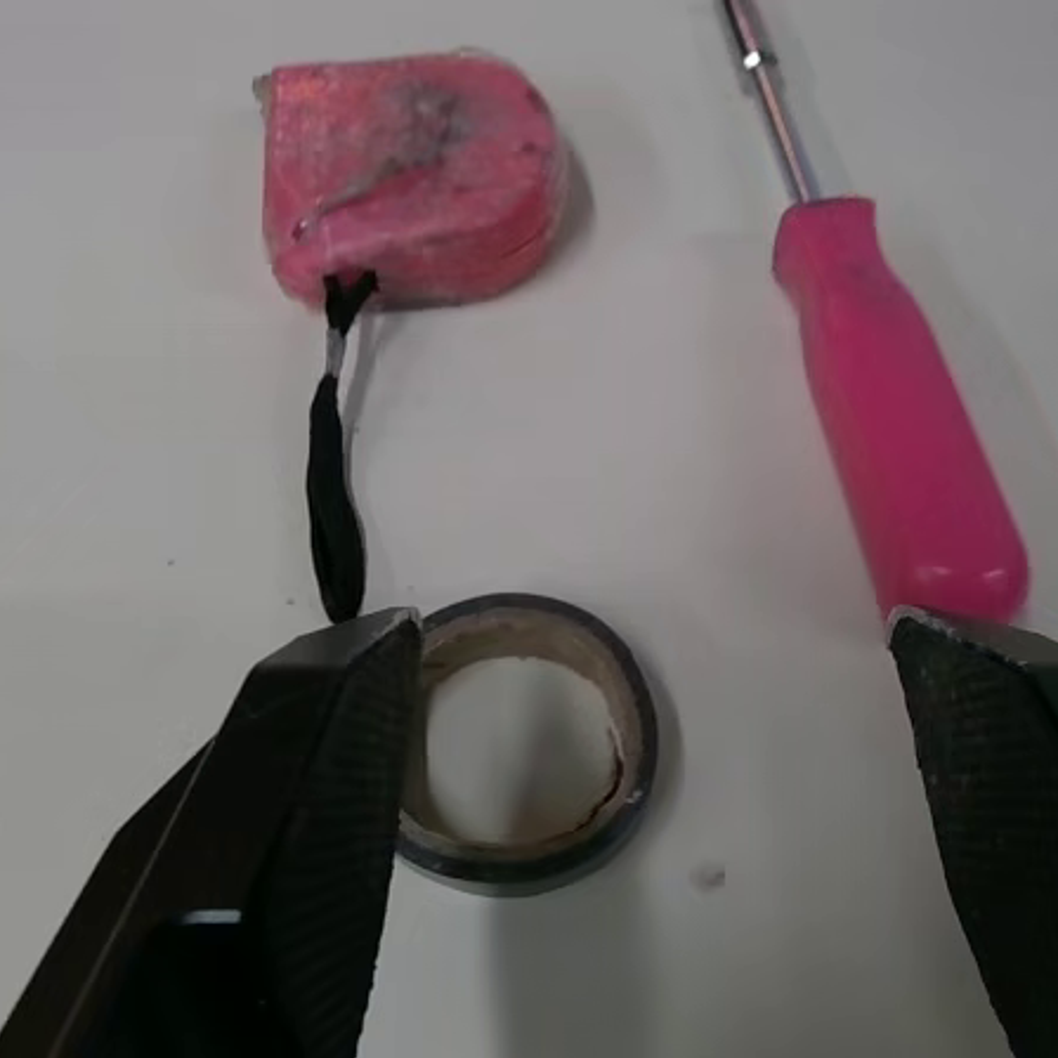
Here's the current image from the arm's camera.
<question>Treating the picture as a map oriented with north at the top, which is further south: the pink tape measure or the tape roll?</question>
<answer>The tape roll</answer>
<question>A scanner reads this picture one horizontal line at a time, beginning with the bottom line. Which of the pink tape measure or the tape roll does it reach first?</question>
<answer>The tape roll</answer>
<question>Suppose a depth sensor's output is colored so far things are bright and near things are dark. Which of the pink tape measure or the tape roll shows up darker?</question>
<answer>The tape roll</answer>
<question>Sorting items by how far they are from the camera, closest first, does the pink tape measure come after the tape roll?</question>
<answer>Yes</answer>
